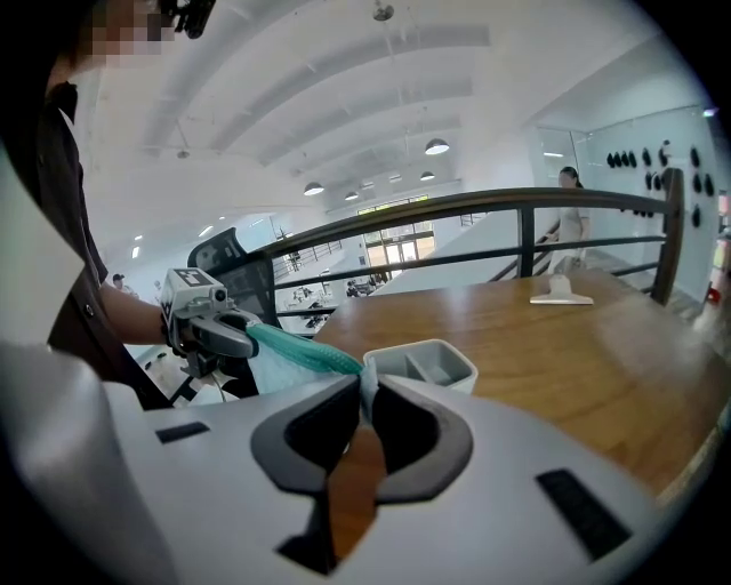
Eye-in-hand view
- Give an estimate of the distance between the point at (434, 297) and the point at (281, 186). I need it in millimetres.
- roughly 6268 millimetres
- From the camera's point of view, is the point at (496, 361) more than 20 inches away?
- Nope.
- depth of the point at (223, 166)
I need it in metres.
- 2.950 metres or so.
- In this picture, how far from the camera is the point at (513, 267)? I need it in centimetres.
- Estimated at 177.3 centimetres.
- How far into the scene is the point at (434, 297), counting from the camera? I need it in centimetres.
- It's roughly 49.5 centimetres from the lens.
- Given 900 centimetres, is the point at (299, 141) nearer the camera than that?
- Yep.
